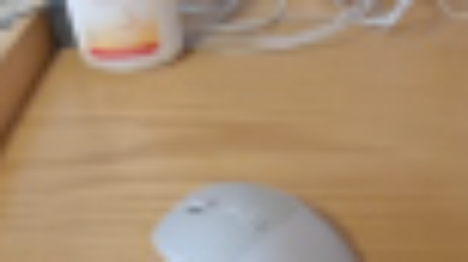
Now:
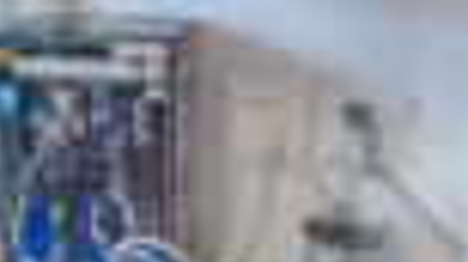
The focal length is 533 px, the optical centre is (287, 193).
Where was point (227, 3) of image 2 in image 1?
out of view
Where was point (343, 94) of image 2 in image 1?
out of view
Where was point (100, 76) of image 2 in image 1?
out of view
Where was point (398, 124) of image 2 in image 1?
out of view
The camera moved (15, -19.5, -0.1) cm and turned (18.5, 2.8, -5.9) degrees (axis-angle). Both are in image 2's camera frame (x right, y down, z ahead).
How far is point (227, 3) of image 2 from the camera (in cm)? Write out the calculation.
Match in image 1: out of view, so can't triangulate
Depth by eye ≈ 47.3 cm
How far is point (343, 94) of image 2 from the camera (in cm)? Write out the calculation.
Match in image 1: out of view, so can't triangulate
Depth by eye ≈ 50.5 cm
